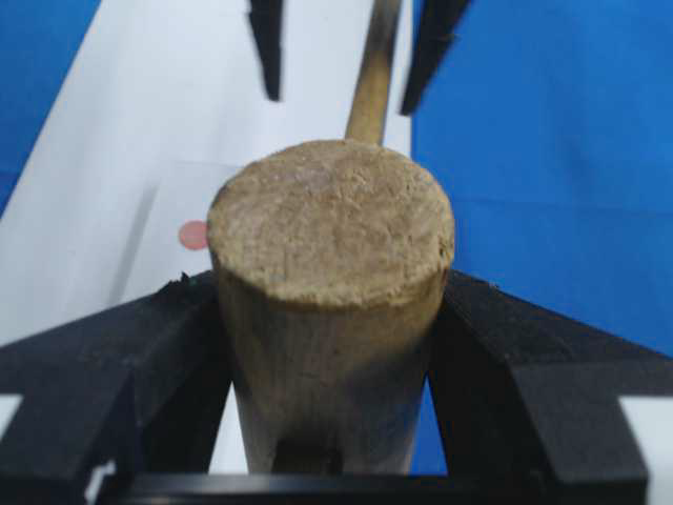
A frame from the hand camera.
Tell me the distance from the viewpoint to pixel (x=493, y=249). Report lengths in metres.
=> about 0.380 metres
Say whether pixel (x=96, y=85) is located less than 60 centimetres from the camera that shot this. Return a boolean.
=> true
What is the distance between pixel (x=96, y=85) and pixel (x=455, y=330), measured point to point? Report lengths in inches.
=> about 15.3 inches
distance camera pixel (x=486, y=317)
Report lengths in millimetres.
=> about 113 millimetres
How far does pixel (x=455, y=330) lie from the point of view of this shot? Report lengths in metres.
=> about 0.117 metres
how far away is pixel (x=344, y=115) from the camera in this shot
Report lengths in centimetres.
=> about 43.1 centimetres
